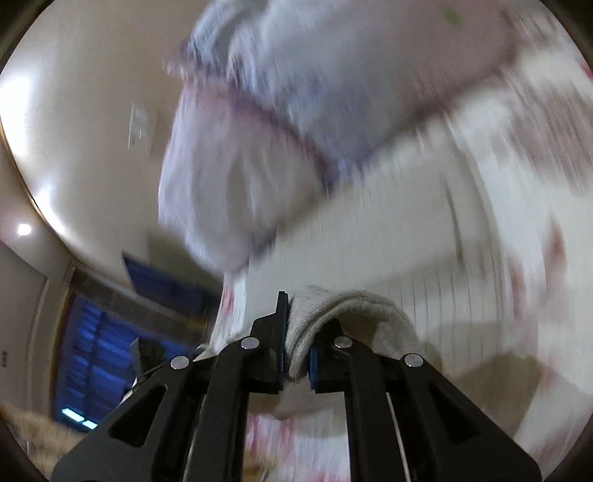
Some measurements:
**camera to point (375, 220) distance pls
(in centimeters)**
~27.1 cm

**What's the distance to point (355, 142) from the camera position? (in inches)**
~10.7 in

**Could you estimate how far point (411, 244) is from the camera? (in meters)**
~0.206 m

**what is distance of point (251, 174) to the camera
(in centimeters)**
~36.4 cm

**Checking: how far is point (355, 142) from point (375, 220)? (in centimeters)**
~10.5 cm

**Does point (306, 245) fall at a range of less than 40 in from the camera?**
yes

